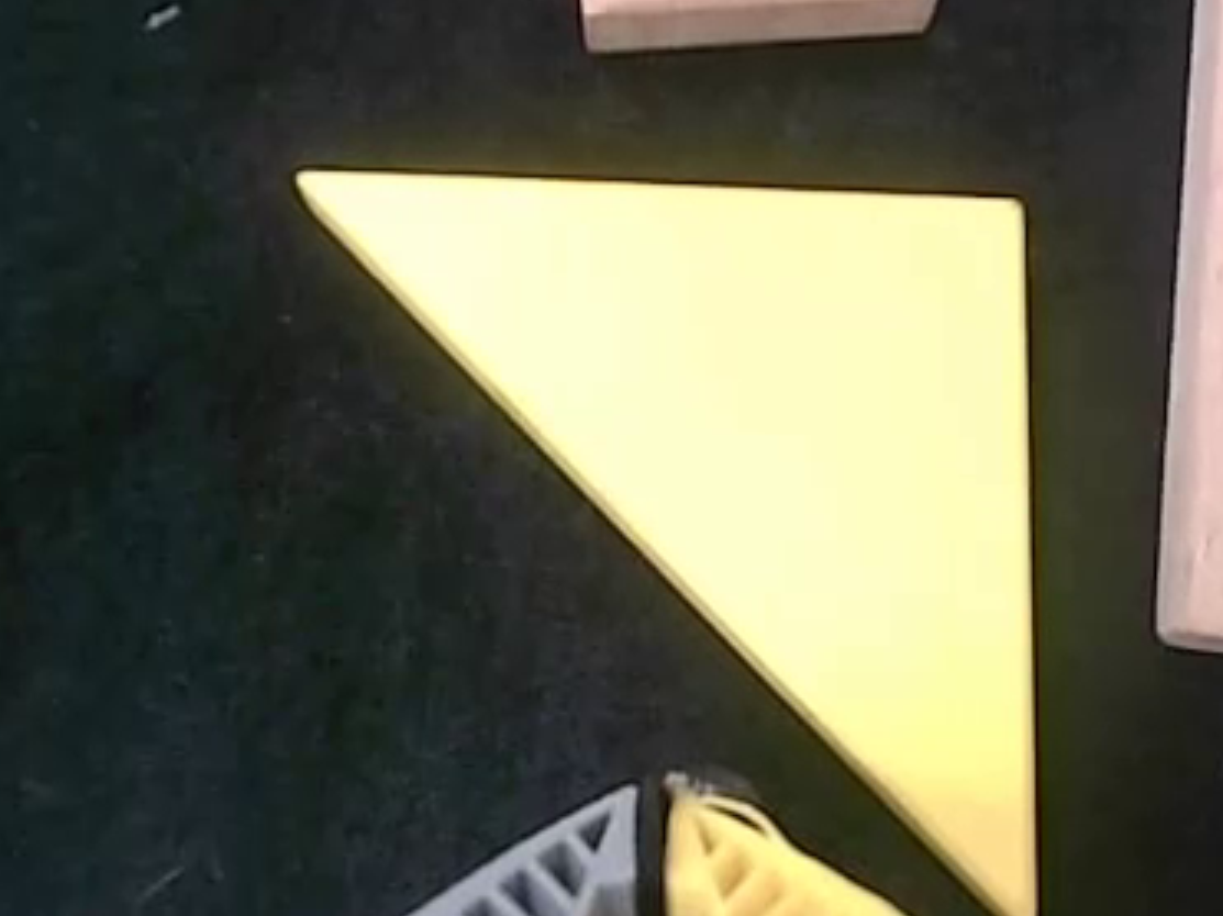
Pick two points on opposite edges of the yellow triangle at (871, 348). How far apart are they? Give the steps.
Actual size ≈ 4.9 cm
Endpoints: (653, 562), (1019, 205)
Size in pixels = sqrt((1019 - 653)^2 + (562 - 205)^2) = 511 px
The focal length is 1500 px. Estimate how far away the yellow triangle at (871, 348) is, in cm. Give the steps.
Depth = focal length * actual size / size in pixels = 1500 * 4.9 / 511 = 14.4 cm
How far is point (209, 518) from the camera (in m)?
0.140
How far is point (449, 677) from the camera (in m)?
0.138
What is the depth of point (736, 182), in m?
0.146
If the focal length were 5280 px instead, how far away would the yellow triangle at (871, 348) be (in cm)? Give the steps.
Depth = focal length * actual size / size in pixels = 5280 * 4.9 / 511 = 50.6 cm
